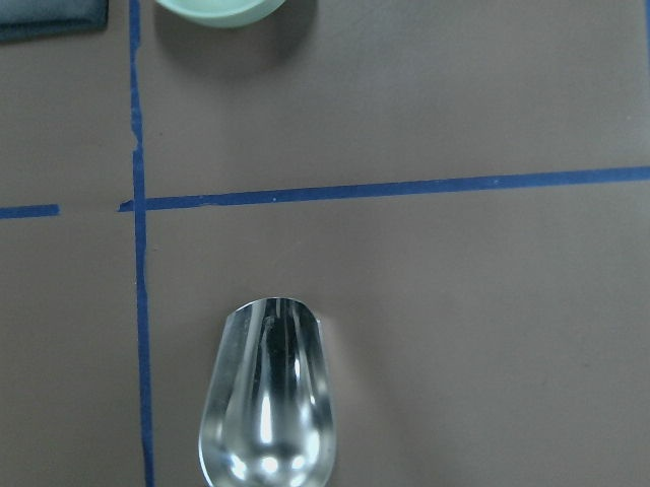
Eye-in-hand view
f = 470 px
- Under 0.7 metres from the camera, point 390,414?
= Yes.
- How far from the camera would you say point 440,291 is? In metres, please. Leave out the unit.
= 0.356
- How far does point 280,109 sit from point 109,468? In metres, please. Leave out the unit.
= 0.324
